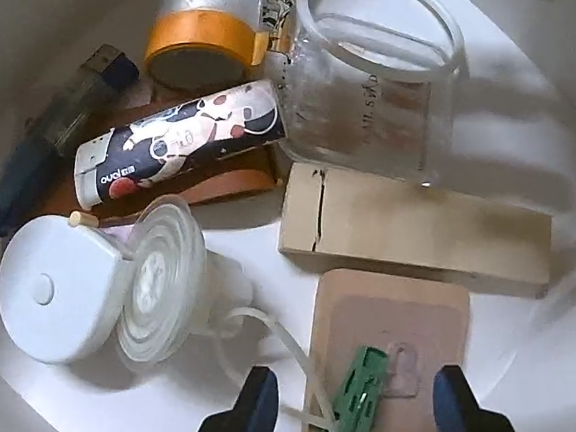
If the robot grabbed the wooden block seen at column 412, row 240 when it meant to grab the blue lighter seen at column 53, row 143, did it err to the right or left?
Right.
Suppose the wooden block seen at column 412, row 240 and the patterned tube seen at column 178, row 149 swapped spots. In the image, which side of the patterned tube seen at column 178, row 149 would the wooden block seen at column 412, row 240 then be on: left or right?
Left.
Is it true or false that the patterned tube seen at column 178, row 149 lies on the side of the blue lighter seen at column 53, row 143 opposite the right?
False.
